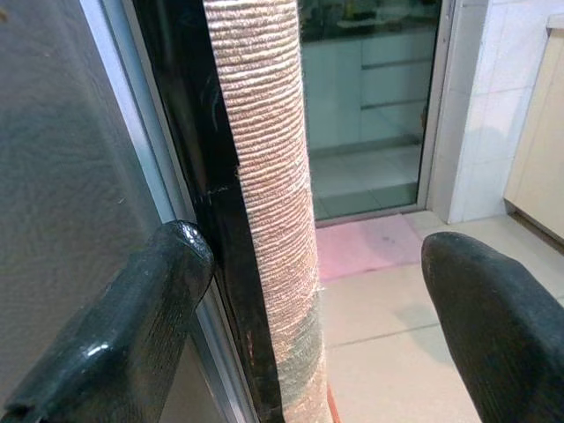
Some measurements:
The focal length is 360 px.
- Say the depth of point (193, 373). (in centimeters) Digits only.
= 12.5
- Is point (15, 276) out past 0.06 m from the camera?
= yes
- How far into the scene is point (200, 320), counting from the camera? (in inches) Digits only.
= 4.4
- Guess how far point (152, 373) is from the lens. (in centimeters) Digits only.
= 6.7
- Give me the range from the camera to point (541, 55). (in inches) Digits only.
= 43.6
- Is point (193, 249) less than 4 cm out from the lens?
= no
